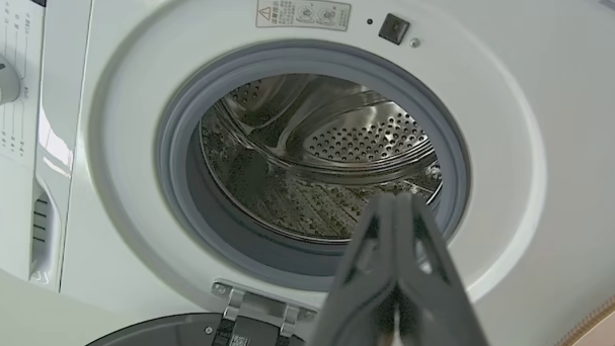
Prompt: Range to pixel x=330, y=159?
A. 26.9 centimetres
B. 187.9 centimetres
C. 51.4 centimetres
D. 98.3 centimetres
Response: D.

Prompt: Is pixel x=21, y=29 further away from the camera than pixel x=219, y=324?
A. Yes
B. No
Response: B.

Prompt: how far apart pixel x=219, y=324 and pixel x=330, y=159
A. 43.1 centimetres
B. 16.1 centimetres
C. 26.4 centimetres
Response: A.

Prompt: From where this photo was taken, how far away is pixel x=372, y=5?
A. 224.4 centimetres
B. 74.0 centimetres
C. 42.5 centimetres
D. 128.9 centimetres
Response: C.

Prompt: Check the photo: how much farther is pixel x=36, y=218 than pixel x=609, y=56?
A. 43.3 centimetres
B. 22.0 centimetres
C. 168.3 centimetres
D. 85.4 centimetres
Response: B.

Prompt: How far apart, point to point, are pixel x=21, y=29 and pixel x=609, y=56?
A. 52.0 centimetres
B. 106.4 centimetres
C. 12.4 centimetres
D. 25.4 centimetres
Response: A.

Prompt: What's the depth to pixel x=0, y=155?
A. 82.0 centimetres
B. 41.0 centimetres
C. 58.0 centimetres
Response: C.

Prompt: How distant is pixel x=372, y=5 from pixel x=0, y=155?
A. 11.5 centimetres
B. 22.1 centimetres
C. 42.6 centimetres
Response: C.

